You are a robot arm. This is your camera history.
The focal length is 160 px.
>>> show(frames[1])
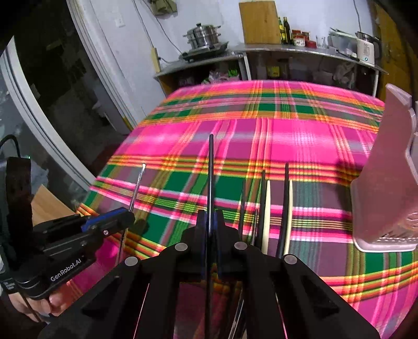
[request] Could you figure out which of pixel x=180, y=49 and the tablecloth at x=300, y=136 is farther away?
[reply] pixel x=180, y=49
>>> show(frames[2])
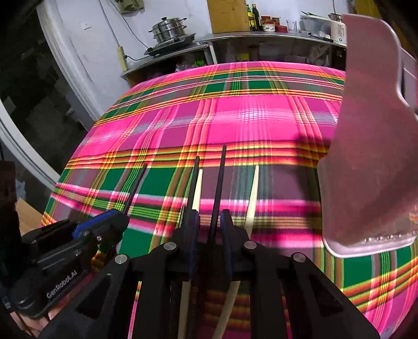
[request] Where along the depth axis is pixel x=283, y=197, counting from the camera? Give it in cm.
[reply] 12.2 centimeters
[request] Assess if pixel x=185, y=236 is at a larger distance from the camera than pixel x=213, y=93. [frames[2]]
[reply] no
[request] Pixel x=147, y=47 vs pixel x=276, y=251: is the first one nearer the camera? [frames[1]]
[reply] no
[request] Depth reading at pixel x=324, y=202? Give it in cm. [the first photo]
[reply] 14.8 centimeters
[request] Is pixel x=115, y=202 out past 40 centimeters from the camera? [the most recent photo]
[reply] no
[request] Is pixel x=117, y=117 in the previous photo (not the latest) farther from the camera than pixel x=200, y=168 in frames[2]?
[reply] yes
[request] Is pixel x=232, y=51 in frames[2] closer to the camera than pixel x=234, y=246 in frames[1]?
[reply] no
